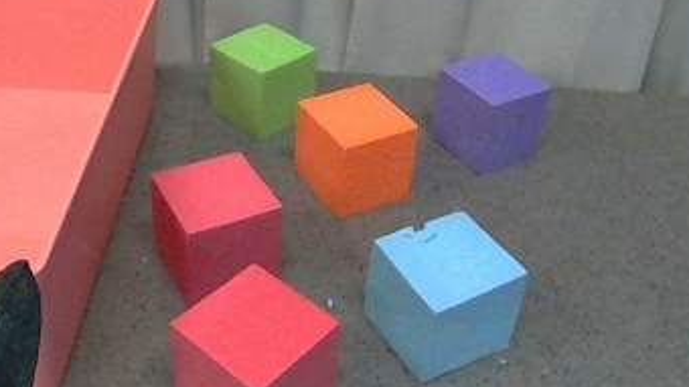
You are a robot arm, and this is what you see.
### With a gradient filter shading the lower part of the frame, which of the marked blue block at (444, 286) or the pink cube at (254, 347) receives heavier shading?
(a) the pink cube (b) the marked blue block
(a) the pink cube

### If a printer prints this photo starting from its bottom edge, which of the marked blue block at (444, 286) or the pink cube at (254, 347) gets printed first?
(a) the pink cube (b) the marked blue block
(a) the pink cube

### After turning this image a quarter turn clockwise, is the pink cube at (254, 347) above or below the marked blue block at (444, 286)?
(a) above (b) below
(a) above

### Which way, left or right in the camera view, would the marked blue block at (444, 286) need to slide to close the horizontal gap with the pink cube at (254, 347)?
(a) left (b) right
(a) left

